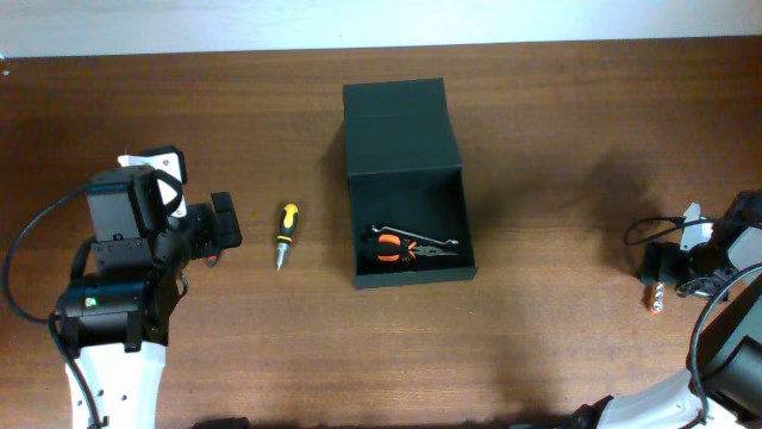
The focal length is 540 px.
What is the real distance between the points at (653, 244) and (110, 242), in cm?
76.8
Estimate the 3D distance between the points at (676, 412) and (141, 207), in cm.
56.6
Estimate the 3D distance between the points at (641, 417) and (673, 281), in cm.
29.3
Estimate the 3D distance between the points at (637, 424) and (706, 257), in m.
0.275
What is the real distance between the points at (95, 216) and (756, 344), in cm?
59.1
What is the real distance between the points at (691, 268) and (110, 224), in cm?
75.7
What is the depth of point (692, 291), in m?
0.821
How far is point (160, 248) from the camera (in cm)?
53.1
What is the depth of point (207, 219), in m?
0.616
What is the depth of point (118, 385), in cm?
42.5
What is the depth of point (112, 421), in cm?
41.6
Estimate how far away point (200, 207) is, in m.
0.611
